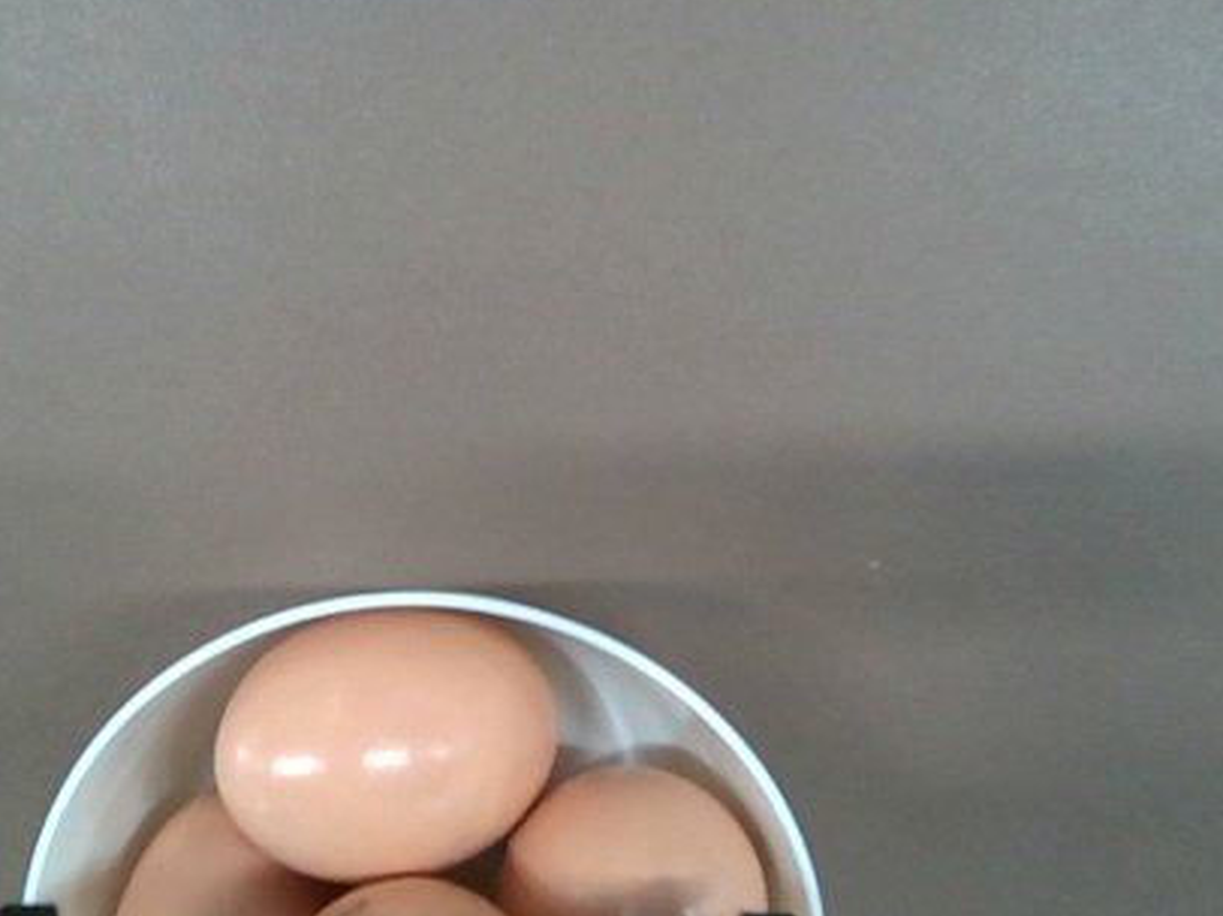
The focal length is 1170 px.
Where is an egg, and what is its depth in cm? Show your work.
Pixel: (390, 736)
Opposite edges: (214, 765), (554, 720)
Span in pixels = sqrt((554 - 214)**2 + (765 - 720)**2) = 343 px
True span ~ 5.1 cm
Depth = focal length * true span / span in pixels = 1170 * 5.1 / 343 = 17.4 cm
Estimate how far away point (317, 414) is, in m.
0.200
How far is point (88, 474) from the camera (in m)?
0.202
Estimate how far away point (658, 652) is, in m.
0.207
